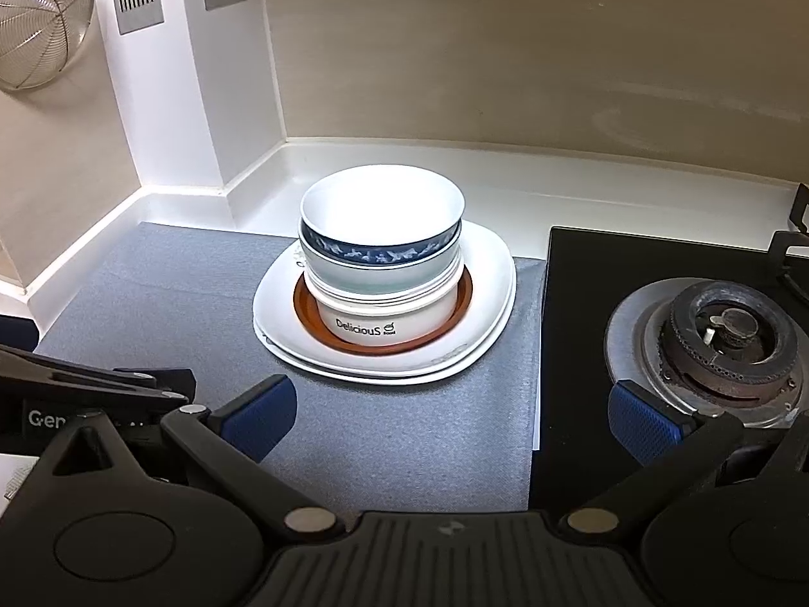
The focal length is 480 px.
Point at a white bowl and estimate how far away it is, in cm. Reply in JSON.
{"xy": [366, 324], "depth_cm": 34.2}
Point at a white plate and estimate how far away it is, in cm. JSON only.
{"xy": [488, 257], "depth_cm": 43.1}
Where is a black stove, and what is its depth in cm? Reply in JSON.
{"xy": [759, 335], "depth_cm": 33.1}
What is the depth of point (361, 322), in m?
0.342
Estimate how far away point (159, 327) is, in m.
0.406
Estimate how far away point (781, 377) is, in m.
0.290
